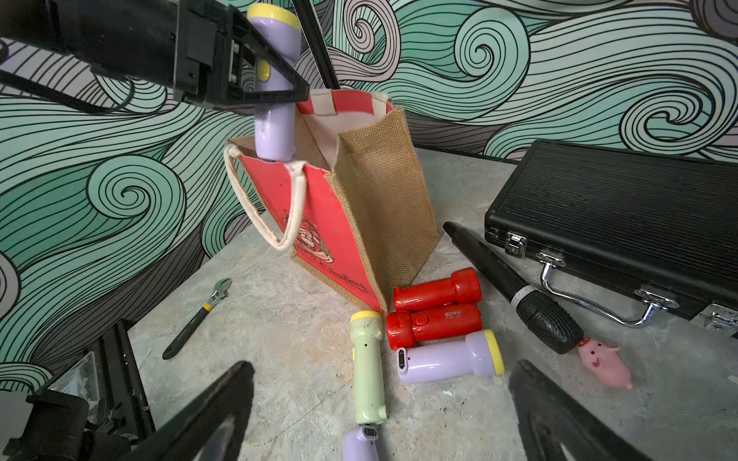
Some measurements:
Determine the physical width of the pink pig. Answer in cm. 3.1 cm
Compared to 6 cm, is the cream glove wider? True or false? I can't tell, because I don't see any cream glove.
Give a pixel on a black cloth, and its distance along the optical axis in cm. The camera can't see the black cloth from here.
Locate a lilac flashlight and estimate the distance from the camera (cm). column 276, row 131, 26.4 cm
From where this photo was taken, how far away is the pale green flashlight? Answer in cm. That's 33.1 cm.
